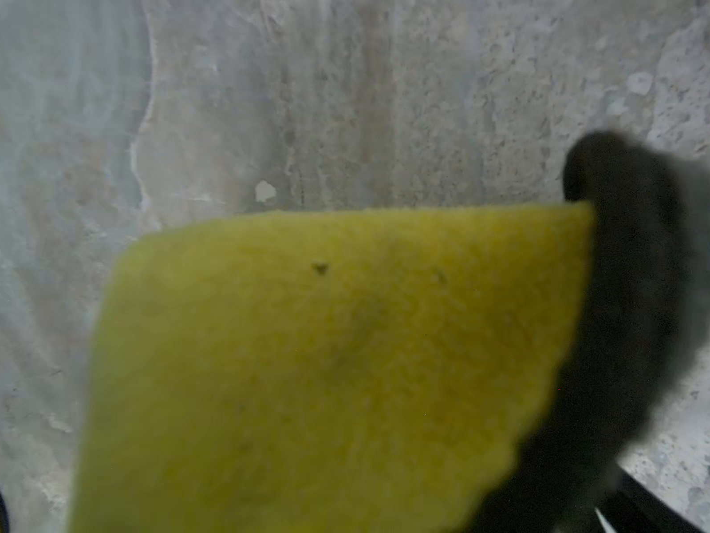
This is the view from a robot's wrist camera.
Query: Depth of the point at (565, 20) from the viewer?
Result: 7.9 cm
Query: Depth of the point at (245, 28) from the viewer?
Result: 10.8 cm
Query: Depth of the point at (537, 185) from the viewer?
Result: 8.7 cm
Query: Depth of the point at (52, 22) from the viewer?
Result: 13.3 cm
